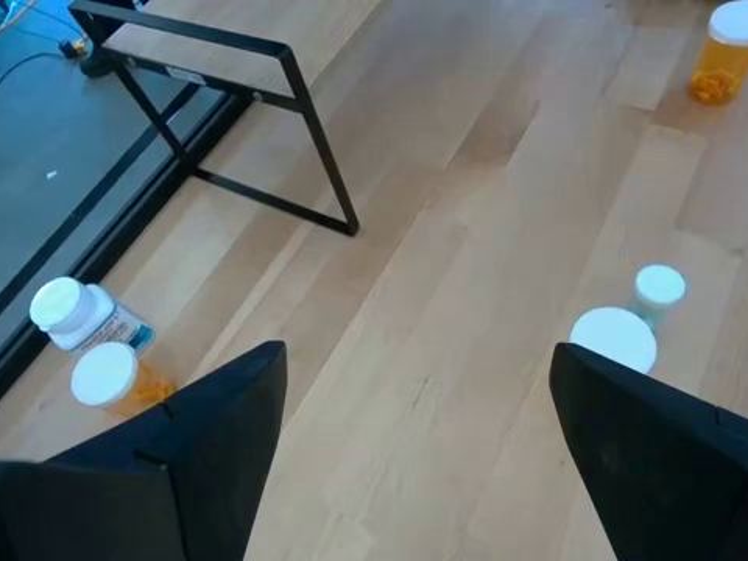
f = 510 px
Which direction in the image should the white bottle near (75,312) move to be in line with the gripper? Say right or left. Right
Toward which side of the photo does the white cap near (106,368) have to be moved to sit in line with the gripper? Right
